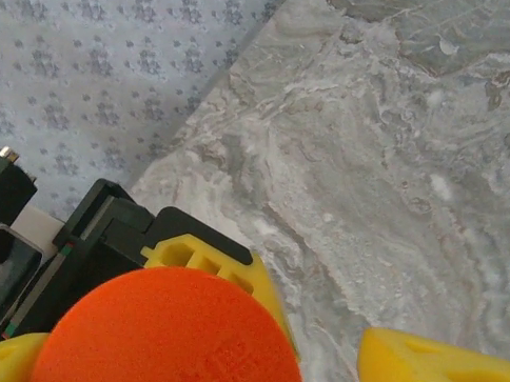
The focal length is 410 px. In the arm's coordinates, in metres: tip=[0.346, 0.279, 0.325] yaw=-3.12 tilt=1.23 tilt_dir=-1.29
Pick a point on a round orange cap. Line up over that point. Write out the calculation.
Round orange cap: at (167, 364)
Where the gripper would land: (209, 350)
Offset right in the image ≈ 0.003 m
Offset up in the image ≈ -0.008 m
Image right, in the arm's axes = (cos(yaw), sin(yaw)) = (cos(-3.12), sin(-3.12)) = (-1.000, -0.022)
Image up, in the arm's axes = (-sin(yaw), cos(yaw)) = (0.022, -1.000)
Move = offset right × image right + offset up × image up = 0.003 × (-1.000, -0.022) + (-0.008) × (0.022, -1.000) = (-0.003, 0.008) m
Goal = tip + move = (0.346, 0.279) + (-0.003, 0.008) = (0.343, 0.287) m
Length of the move = √((-0.003)² + 0.008²) = 0.009 m
Lined up to begin with (within 0.02 m)? 0.009 < 0.02, so yes
